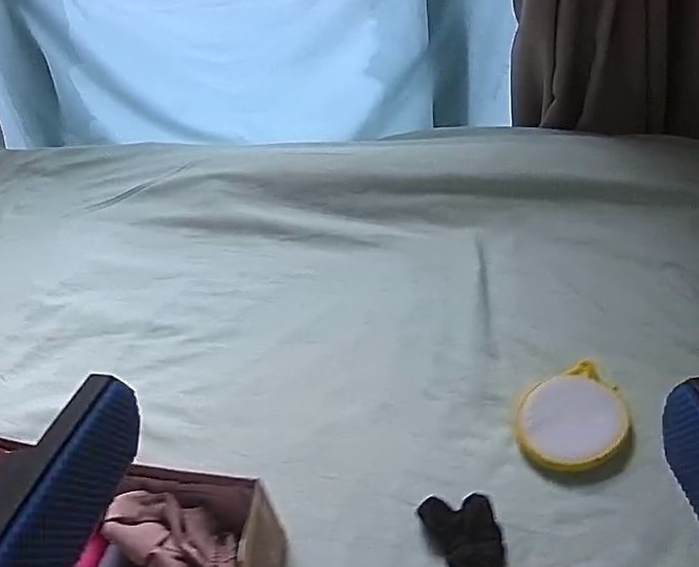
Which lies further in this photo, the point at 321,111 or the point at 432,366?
the point at 321,111

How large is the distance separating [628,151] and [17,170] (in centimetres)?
103.0

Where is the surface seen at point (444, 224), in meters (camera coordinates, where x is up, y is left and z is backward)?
(0.075, -0.120, -0.798)

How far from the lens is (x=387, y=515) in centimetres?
53.1

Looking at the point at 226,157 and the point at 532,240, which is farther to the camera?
the point at 226,157

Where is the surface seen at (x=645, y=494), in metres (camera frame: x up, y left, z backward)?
(-0.193, -0.255, -0.497)

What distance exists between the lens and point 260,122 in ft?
4.03

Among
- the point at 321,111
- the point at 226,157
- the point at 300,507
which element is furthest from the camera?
the point at 321,111

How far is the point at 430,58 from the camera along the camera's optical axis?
109.3cm

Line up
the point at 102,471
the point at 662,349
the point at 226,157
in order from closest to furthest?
the point at 102,471 < the point at 662,349 < the point at 226,157

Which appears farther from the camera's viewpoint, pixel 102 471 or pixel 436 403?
pixel 436 403

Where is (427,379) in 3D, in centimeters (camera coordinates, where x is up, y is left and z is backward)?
(-9.7, -7.7, -63.5)

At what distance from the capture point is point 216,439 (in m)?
0.61

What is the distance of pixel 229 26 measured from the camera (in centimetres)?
109.0

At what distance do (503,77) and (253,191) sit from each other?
51.7cm

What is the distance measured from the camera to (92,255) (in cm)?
84.7

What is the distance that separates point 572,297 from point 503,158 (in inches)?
9.29

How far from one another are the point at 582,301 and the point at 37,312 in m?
0.68

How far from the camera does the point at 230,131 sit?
1.26 meters

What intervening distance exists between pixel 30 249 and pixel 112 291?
0.20 metres

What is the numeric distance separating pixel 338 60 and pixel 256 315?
58.9 cm

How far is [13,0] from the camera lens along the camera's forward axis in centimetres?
113.6

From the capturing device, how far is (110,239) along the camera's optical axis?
0.87 m
